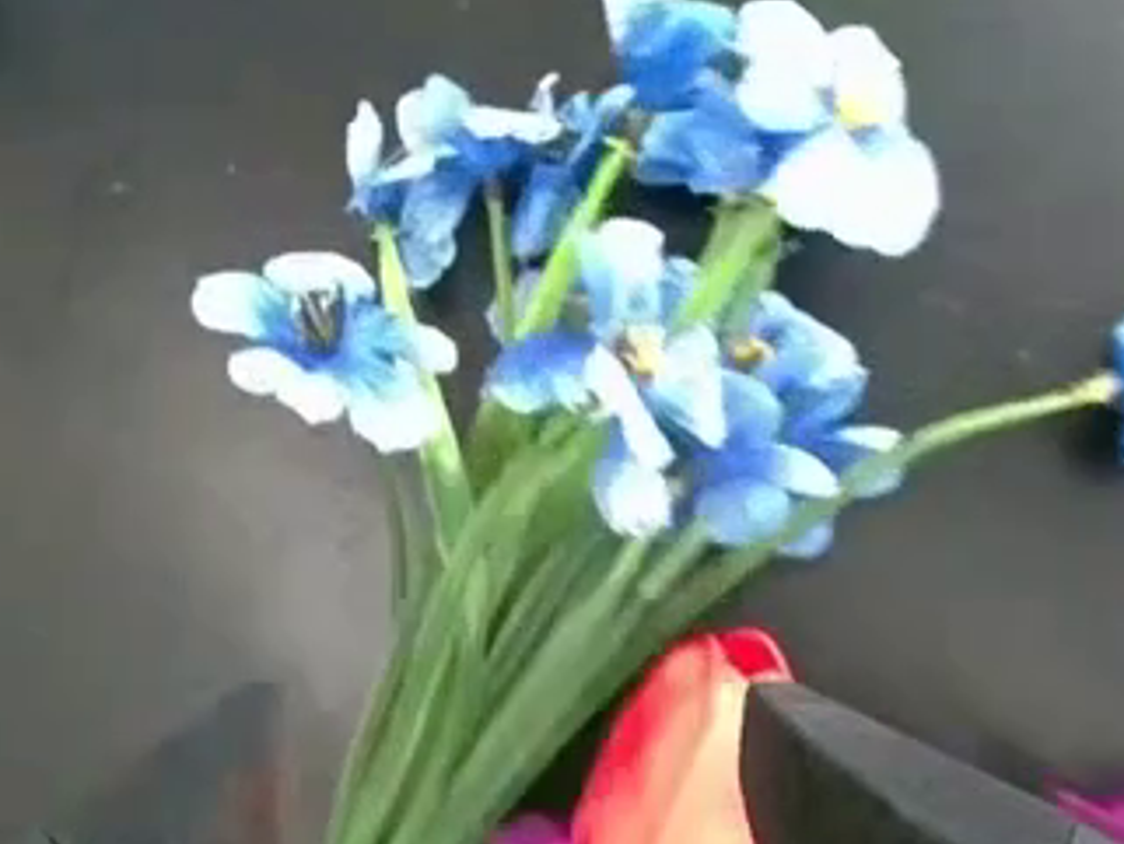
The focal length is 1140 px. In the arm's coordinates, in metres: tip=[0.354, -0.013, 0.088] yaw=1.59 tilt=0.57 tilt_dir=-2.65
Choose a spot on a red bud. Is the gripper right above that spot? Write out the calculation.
Red bud: pixel (674, 786)
Going straight down, the gripper lands at: (629, 726)
Gap right in the image ≈ 0.007 m
Gap up in the image ≈ -0.008 m
Image right, in the arm's axes = (cos(yaw), sin(yaw)) = (cos(1.59), sin(1.59)) = (-0.019, 1.000)
Image up, in the arm's axes = (-sin(yaw), cos(yaw)) = (-1.000, -0.019)
Move = gap right × image right + gap up × image up = 0.007 × (-0.019, 1.000) + (-0.008) × (-1.000, -0.019) = (0.008, 0.007) m
New position = tip + move = (0.354, -0.013) + (0.008, 0.007) = (0.362, -0.006) m
Length of the move = √(0.008² + 0.007²) = 0.011 m
Lined up (within 0.02 m)? 0.011 < 0.02, so yes
